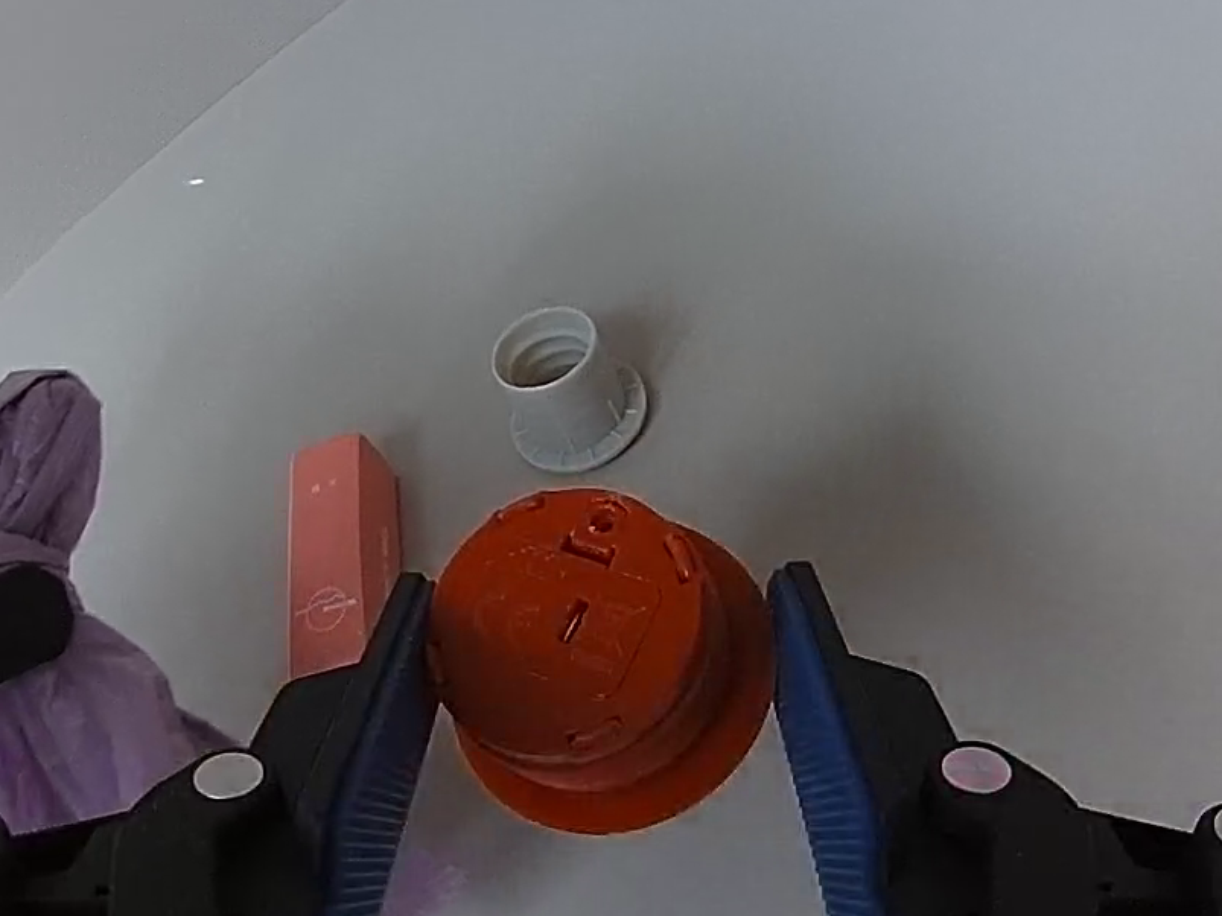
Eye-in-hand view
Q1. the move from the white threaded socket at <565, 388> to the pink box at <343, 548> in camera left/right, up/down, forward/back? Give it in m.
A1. 0.048 m left, 0.034 m down and 0.002 m back

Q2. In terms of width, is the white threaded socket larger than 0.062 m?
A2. No

